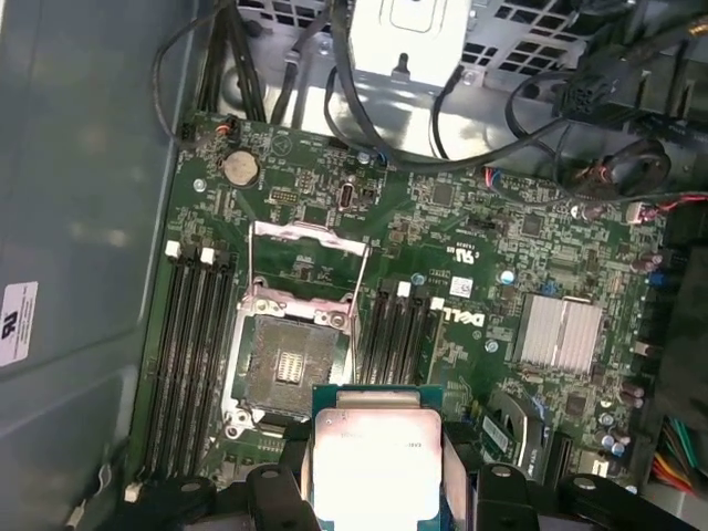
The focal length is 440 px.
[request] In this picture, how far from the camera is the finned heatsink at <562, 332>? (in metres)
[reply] 0.265 m.
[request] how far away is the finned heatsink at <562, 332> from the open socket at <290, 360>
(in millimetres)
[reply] 167 mm.
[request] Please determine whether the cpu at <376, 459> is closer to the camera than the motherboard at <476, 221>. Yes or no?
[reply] Yes.
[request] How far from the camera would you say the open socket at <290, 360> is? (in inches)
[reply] 10.6 in.
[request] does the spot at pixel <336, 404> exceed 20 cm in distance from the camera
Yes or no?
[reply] No.
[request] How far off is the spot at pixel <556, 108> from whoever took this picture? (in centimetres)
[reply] 22.1 cm.
